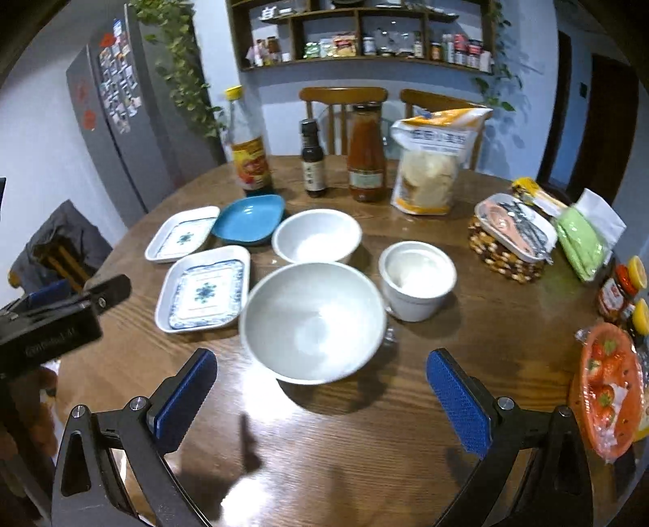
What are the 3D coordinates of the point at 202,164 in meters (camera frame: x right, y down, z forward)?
(-0.729, -0.686, 1.290)

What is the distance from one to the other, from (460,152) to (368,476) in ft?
1.51

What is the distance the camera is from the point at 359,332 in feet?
0.86

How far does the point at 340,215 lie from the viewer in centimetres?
35.8

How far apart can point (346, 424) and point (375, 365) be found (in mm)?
72

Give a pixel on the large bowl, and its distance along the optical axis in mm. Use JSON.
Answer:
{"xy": [312, 321], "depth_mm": 302}

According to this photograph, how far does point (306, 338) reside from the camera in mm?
287

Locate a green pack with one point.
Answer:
(582, 239)

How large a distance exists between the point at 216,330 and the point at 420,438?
0.28 meters

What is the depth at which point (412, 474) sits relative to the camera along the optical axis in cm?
17.3

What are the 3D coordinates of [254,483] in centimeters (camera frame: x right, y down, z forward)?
(-6.7, 20.4, 17.8)

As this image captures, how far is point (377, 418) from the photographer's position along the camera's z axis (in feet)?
0.71

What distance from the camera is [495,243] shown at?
32.4 centimetres

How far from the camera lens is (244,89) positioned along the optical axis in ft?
3.51

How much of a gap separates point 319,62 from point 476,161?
973mm

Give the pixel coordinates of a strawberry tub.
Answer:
[609, 385]

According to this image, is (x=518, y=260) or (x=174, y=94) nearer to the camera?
(x=518, y=260)

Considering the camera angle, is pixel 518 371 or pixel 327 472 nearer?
pixel 327 472

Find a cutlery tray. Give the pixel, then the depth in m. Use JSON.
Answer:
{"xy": [510, 239], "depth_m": 0.306}

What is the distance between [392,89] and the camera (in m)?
1.00

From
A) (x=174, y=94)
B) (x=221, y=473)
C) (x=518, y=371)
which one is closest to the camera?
(x=221, y=473)
